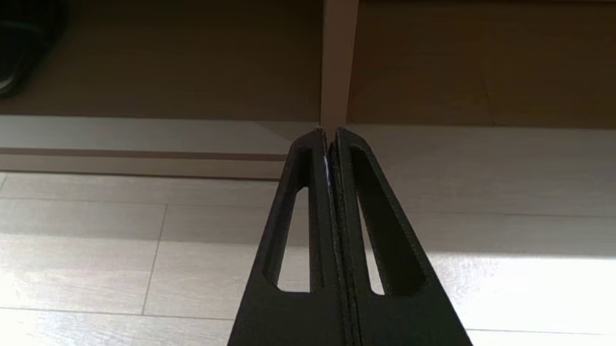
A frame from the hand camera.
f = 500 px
> What is the distance between the camera and the point at [553, 63], in cm?
I'd say 106.4 cm.
> What's the distance between the dark shoe located at [14, 44] and the point at [88, 75], in cm?
roughly 13.9 cm
> What distance is there between the point at [530, 42] and the point at [474, 185], in cm?
About 41.7 cm apart.
